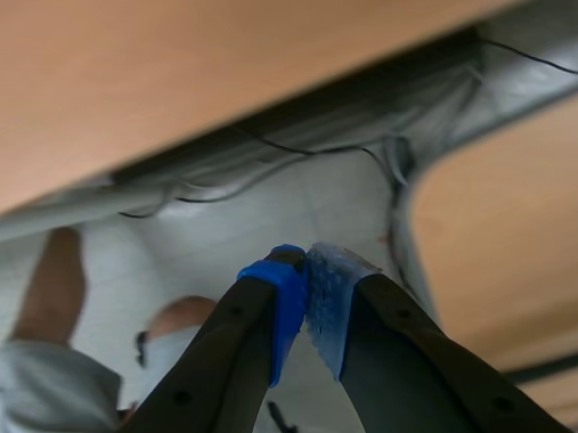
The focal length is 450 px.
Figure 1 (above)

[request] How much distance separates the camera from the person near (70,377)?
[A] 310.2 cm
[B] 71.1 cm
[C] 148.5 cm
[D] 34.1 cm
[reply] [B]
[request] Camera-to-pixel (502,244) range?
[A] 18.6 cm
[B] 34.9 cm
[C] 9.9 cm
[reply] [B]
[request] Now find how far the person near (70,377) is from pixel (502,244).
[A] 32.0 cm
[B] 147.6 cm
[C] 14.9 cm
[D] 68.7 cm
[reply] [D]
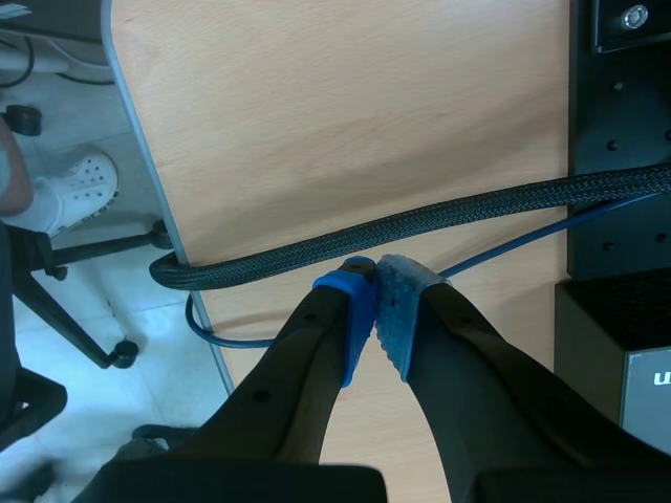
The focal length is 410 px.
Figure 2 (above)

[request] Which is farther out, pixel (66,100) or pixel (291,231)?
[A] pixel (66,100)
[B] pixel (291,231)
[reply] [A]
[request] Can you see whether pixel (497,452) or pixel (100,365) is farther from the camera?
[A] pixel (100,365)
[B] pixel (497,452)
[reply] [A]
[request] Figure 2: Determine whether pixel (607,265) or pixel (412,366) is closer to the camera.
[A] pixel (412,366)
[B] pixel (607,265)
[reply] [A]
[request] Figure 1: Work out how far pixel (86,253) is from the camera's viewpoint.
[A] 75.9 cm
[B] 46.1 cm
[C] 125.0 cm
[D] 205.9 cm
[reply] [C]
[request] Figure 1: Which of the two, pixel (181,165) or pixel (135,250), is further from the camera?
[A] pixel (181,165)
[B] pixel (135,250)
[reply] [B]
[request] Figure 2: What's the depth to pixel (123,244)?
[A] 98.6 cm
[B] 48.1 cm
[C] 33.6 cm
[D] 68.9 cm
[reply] [A]
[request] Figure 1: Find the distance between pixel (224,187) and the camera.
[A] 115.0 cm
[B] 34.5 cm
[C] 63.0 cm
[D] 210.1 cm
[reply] [A]
